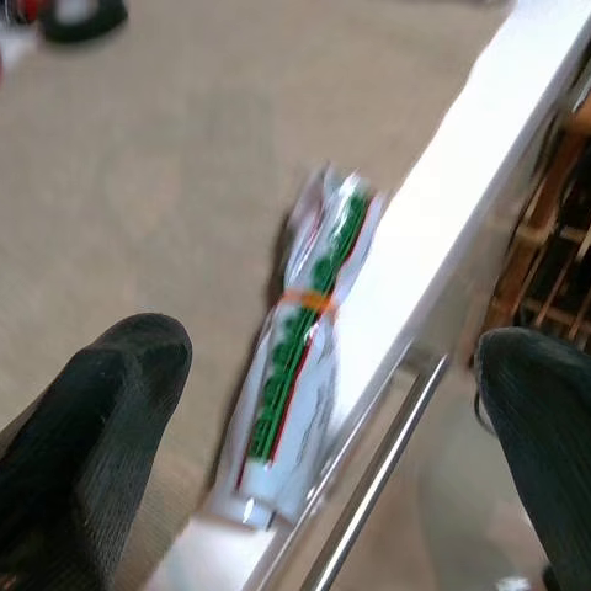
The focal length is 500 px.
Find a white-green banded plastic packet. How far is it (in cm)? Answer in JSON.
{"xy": [272, 458], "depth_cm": 19.2}
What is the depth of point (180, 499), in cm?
19.5
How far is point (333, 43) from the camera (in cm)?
34.9
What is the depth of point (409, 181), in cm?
27.0
